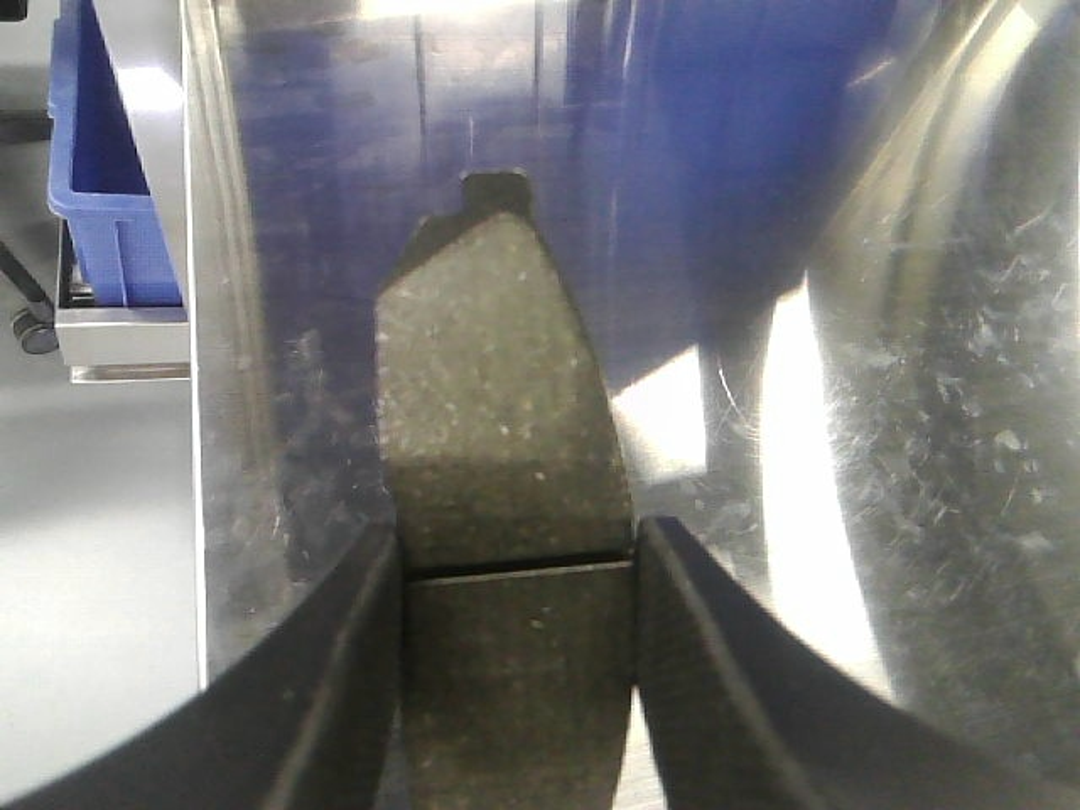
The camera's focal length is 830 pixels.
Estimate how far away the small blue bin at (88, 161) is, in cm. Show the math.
Actual size ≈ 24.6 cm
Endpoints: (53, 44), (133, 306)
Apparent size = √((133 − 53)² + (306 − 44)²) = 274 px
Depth = focal length × actual size / apparent size = 830 × 24.6 / 274 = 74.5 cm
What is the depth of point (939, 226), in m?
0.427
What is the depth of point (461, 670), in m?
0.123
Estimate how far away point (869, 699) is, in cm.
7.3
